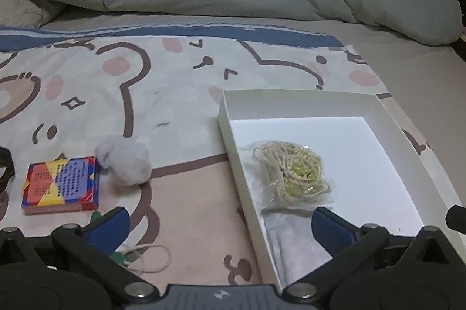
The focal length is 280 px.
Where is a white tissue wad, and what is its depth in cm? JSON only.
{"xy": [125, 158], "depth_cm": 26.3}
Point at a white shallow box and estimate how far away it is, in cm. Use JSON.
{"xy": [302, 99], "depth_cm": 38.6}
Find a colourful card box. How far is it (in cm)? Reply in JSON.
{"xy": [61, 184], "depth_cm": 26.2}
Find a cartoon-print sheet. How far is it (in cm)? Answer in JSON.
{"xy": [147, 82], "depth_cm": 39.4}
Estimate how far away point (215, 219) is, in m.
0.286
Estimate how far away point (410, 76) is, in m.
0.614
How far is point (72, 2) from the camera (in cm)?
49.5
